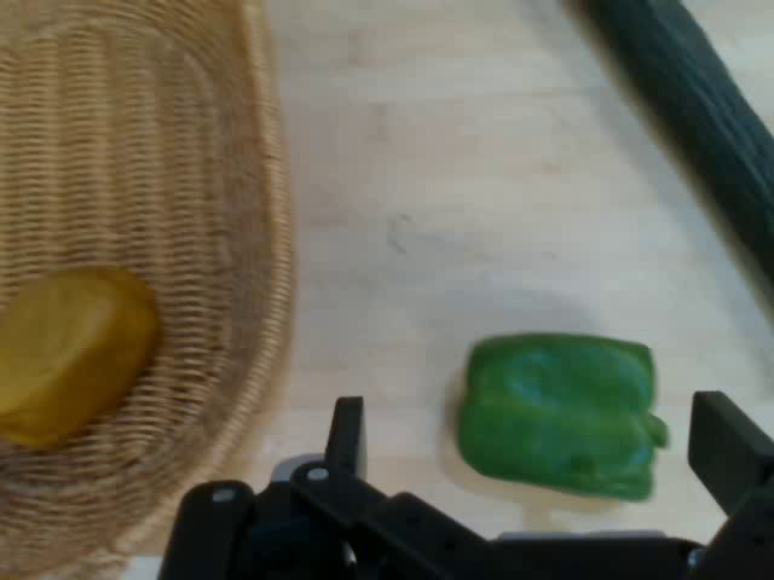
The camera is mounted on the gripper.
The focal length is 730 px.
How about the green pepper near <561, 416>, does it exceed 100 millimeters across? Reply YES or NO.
NO
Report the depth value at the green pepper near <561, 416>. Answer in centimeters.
Its depth is about 29.7 centimeters.
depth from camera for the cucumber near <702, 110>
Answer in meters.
Depth: 0.351 meters.
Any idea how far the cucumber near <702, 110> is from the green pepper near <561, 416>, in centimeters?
approx 16.7 centimeters
